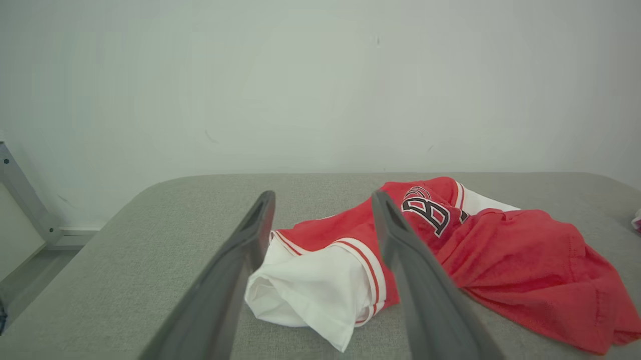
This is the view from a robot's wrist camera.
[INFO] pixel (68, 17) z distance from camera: 0.47 m
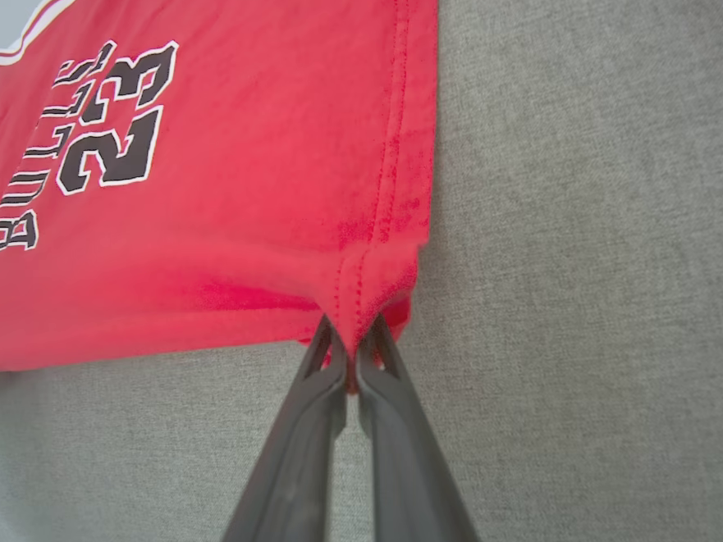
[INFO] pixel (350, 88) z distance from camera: 0.16 m
